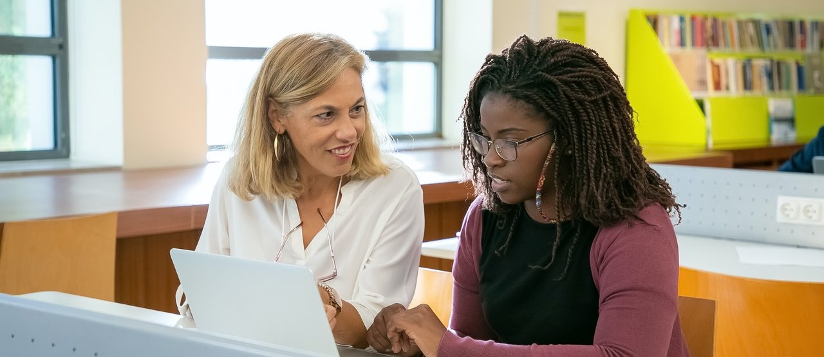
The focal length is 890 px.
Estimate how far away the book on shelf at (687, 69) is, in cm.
550.8
